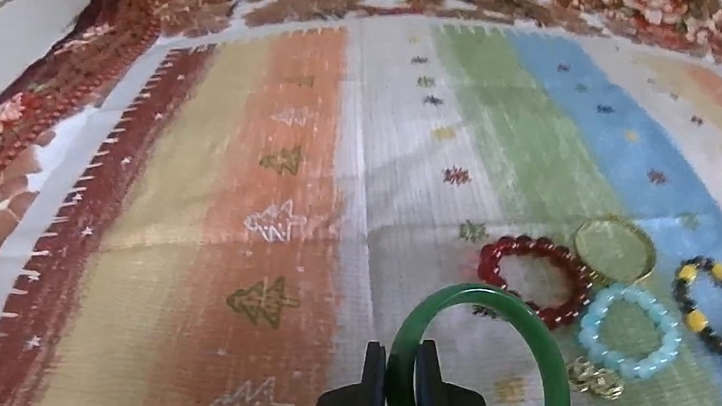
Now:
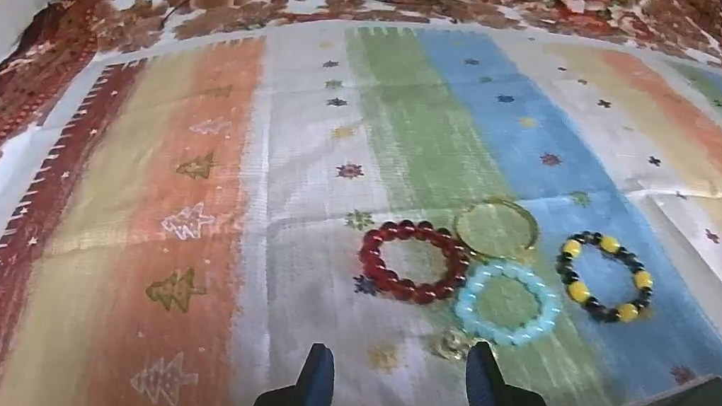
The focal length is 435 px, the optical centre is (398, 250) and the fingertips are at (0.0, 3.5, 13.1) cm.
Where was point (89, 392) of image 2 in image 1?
out of view
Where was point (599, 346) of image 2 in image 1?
[717, 380]
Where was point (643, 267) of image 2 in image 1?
out of view
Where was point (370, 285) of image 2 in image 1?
[490, 307]
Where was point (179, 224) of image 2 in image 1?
[265, 224]
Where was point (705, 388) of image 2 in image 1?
out of view
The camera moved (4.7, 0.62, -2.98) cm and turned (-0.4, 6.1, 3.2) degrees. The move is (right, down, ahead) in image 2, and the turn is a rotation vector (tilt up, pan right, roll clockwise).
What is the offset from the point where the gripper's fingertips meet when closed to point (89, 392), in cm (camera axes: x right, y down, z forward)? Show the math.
Same point in image 1: out of view, so can't triangulate
Depth by eye ≈ 20.2 cm
Right of the camera ≈ -18.5 cm
Down from the camera ≈ 8.5 cm
Offset = (right, down, depth) - fingertips = (-18.5, 8.5, 20.2) - (0.0, 3.5, 13.1) = (-18.5, 5.0, 7.1) cm
Between the fingers? no
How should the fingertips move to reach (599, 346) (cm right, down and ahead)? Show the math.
Same point in image 1: (717, 380)
Lens distortion: too large to triangulate
Depth by eye ≈ 26.1 cm
Right of the camera ≈ 13.3 cm
Down from the camera ≈ 6.3 cm
Offset = (right, down, depth) - fingertips = (13.3, 6.3, 26.1) - (0.0, 3.5, 13.1) = (13.3, 2.8, 13.0) cm
Between the fingers? no
